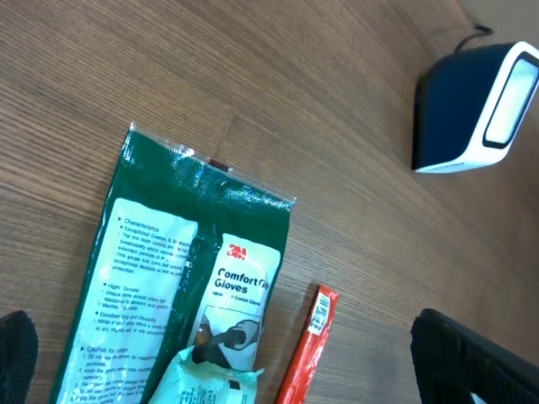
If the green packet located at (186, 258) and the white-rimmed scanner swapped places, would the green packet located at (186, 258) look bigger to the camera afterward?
No
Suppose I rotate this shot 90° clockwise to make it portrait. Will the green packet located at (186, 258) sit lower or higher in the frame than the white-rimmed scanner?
Higher
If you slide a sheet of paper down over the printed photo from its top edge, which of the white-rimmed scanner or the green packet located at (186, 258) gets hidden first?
The white-rimmed scanner
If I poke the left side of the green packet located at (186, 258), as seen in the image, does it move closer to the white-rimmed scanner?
Yes
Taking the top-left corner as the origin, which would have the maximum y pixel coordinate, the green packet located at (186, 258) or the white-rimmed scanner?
The green packet
